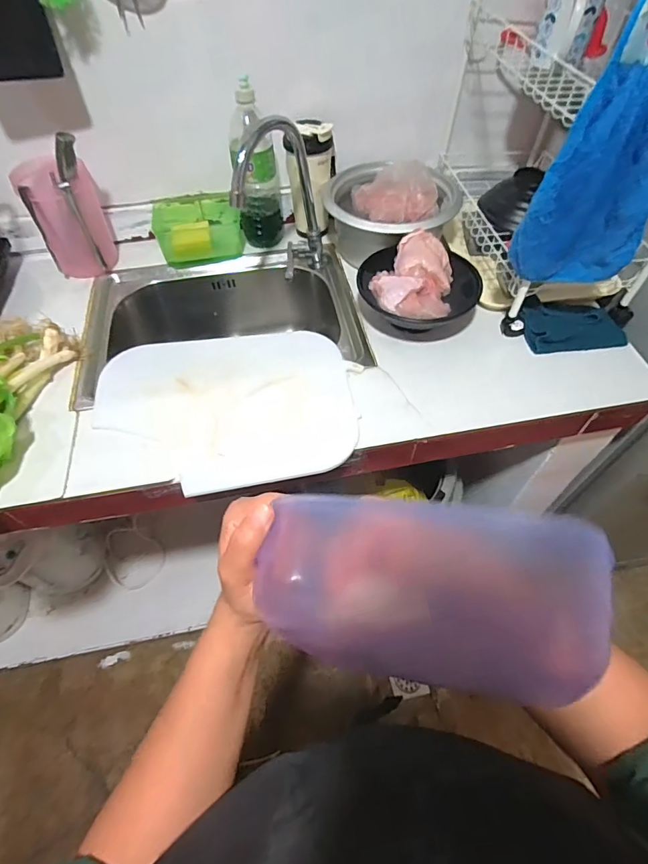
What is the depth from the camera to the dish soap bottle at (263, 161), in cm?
80.6
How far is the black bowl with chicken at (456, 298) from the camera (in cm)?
71.5
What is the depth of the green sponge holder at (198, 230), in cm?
87.1
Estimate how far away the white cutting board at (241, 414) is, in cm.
65.5
